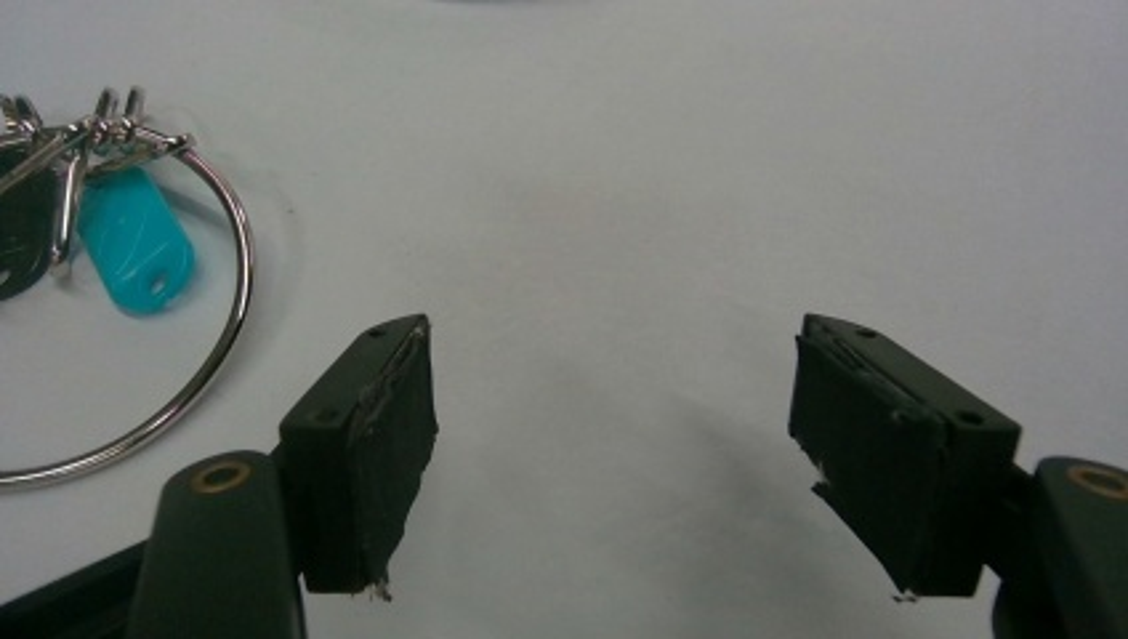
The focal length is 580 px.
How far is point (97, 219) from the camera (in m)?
0.14
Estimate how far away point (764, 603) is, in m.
0.10
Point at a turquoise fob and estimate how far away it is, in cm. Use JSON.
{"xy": [134, 240], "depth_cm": 13.6}
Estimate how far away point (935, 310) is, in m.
0.14
